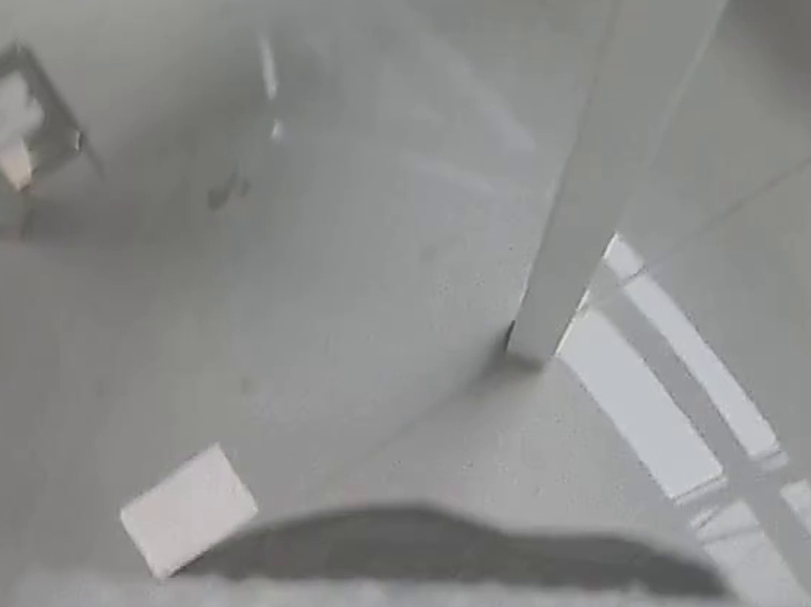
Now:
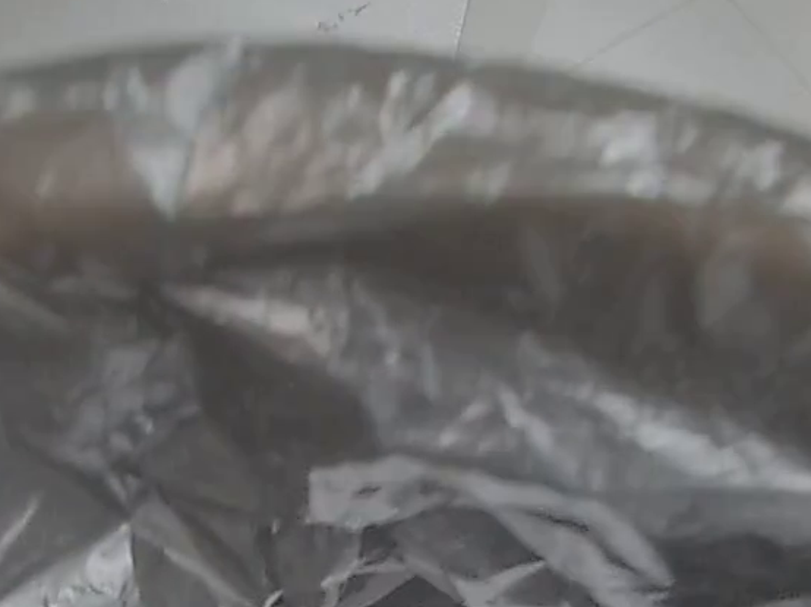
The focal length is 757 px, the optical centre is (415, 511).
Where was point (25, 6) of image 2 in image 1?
[198, 223]
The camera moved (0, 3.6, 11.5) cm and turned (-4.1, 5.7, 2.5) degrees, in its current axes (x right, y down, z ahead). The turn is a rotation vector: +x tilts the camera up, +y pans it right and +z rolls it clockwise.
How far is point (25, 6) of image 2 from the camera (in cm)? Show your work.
Same point in image 1: (198, 223)
Lens distortion: too large to triangulate
Depth by eye ≈ 28.1 cm
